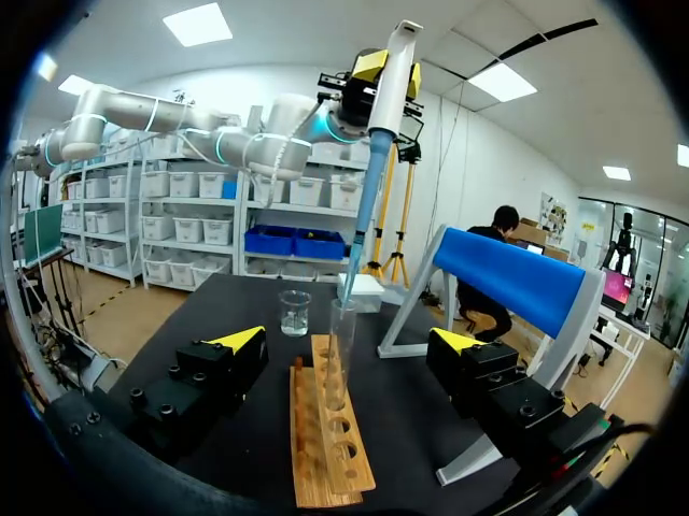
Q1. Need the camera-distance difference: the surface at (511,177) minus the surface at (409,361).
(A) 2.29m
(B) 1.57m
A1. (A)

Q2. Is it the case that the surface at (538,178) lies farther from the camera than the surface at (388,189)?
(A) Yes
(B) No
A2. (A)

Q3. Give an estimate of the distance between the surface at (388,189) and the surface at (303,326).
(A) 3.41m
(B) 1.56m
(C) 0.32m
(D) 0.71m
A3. (B)

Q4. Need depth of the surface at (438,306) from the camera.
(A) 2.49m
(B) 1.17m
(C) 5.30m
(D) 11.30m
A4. (A)

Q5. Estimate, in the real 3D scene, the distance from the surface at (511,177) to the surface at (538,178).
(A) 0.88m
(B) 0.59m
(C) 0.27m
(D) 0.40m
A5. (A)

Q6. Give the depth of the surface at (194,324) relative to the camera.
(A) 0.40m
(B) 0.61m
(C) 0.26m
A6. (A)

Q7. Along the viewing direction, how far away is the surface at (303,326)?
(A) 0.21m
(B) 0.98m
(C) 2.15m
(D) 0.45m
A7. (D)

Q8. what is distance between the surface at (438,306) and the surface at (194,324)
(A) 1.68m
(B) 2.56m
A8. (B)

